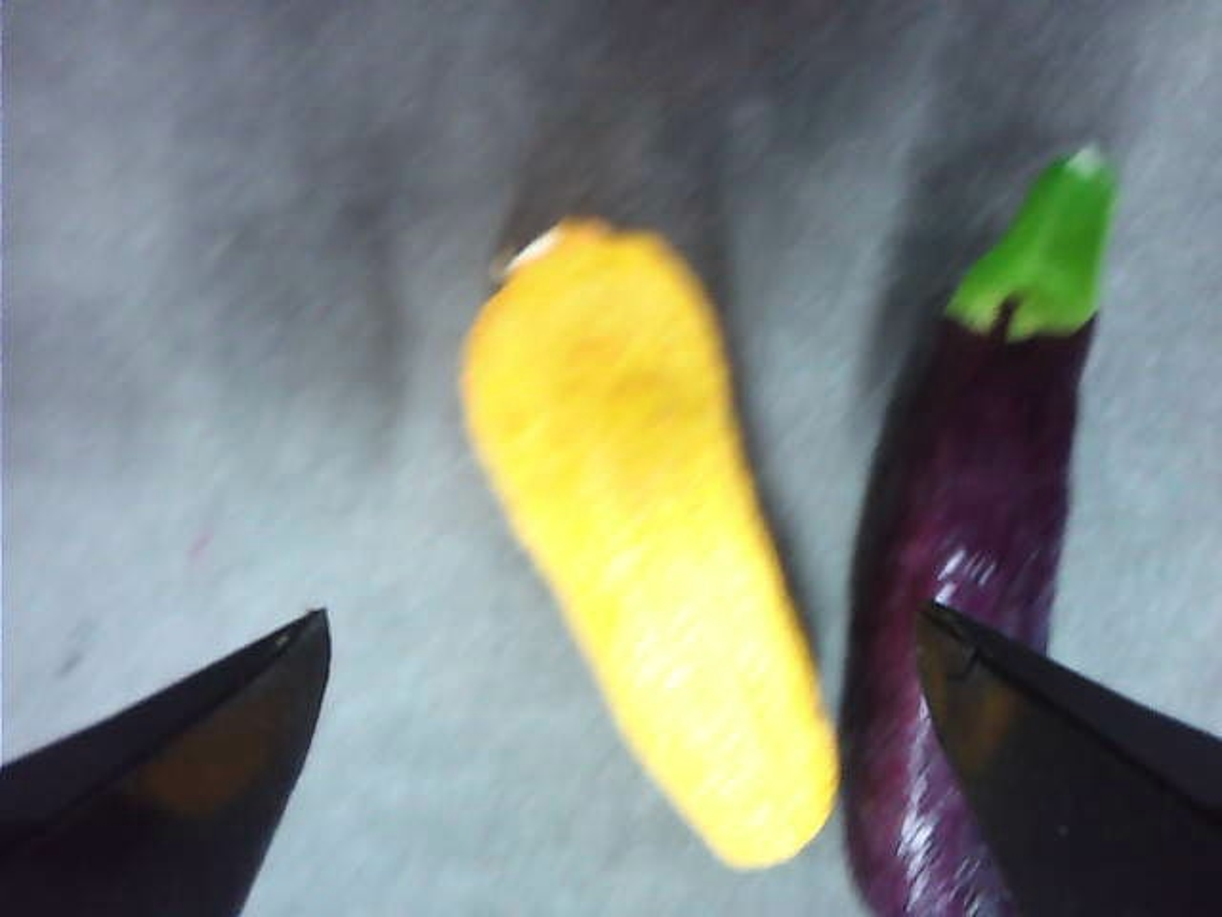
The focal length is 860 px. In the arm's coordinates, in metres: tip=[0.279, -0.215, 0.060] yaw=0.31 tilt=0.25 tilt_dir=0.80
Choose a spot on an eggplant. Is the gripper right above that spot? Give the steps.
Eggplant: pixel (969, 486)
Where the gripper would land: (605, 597)
Error right in the image ≈ 0.074 m
Error up in the image ≈ 0.012 m
Image right, in the arm's axes = (cos(yaw), sin(yaw)) = (cos(0.31), sin(0.31)) = (0.952, 0.305)
Image up, in the arm's axes = (-sin(yaw), cos(yaw)) = (-0.305, 0.952)
Move = error right × image right + error up × image up = 0.074 × (0.952, 0.305) + 0.012 × (-0.305, 0.952) = (0.067, 0.034) m
Goal = tip + move = (0.279, -0.215) + (0.067, 0.034) = (0.346, -0.181) m
Length of the move = √(0.067² + 0.034²) = 0.075 m
Lined up (within 0.02 m)? 0.075 ≥ 0.02, so no
